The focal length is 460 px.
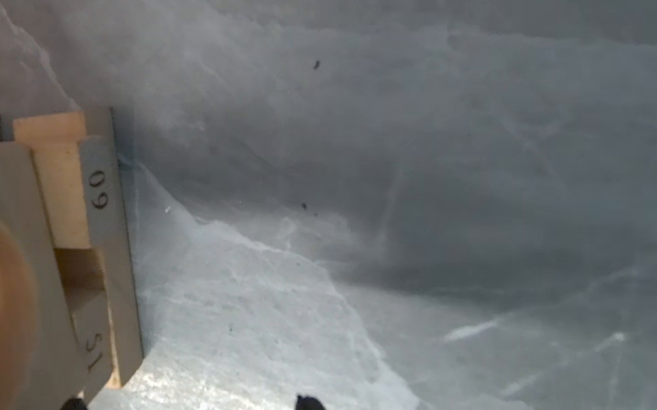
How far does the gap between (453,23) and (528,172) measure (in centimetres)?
3.5

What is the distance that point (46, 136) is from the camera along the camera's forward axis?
108 millimetres

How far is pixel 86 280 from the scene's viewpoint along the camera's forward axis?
115 mm

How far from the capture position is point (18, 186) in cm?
8.7

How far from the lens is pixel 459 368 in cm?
13.0

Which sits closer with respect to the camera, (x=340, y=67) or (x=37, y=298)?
(x=37, y=298)

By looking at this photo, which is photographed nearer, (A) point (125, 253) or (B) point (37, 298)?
(B) point (37, 298)

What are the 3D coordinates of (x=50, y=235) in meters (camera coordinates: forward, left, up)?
(0.099, 0.066, -0.007)

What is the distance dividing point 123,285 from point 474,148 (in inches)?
3.80

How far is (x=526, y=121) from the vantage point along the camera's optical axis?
11.5cm

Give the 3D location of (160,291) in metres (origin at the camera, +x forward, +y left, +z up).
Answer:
(0.132, 0.050, -0.025)

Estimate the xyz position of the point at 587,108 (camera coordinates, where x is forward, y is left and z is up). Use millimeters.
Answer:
(114, -51, 20)

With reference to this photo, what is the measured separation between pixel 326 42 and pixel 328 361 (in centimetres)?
7.8

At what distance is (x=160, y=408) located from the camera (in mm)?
142

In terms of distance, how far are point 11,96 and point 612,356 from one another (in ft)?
0.55

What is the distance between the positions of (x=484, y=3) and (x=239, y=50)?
0.180 feet

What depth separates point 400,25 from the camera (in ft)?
0.37

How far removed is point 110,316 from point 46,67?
0.07m

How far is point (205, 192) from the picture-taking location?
12.4cm

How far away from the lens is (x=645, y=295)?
12.2cm
